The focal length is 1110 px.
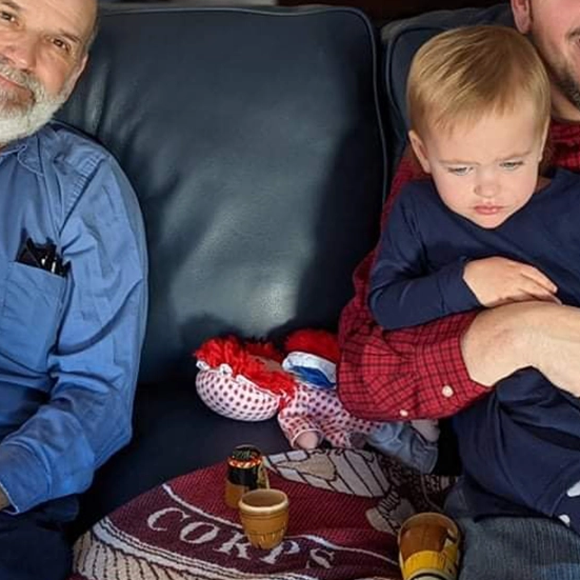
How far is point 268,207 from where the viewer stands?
1784 millimetres

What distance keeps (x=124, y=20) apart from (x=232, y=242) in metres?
0.41

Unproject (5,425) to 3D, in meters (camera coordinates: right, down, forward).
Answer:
(-0.40, 0.19, 1.59)

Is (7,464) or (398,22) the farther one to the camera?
(398,22)

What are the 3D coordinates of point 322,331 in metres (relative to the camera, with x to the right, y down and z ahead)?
(0.05, 0.07, 1.79)

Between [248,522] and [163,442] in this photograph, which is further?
[163,442]

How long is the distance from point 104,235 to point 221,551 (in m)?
0.48

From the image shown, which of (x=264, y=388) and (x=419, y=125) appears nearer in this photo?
(x=419, y=125)

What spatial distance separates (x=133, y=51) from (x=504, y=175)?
28.5 inches

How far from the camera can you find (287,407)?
170cm

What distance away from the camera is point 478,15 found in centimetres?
180

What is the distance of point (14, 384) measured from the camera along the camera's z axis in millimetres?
1598

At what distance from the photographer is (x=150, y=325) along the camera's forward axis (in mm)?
1813

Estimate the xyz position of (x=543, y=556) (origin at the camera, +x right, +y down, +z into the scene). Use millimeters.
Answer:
(286, 300, 1257)

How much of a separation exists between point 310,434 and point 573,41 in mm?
688

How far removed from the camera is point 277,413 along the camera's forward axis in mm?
1725

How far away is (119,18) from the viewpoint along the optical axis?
183 centimetres

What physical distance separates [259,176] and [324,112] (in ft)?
0.48

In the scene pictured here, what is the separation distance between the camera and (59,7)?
1.65 m

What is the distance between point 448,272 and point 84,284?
523 mm

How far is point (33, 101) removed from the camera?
63.5 inches
